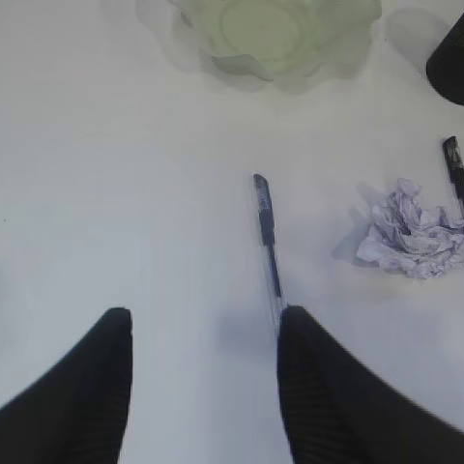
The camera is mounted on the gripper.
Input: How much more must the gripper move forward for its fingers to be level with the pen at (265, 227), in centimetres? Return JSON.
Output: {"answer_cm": 28.3}
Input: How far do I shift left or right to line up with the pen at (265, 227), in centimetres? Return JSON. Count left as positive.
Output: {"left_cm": -5.6}
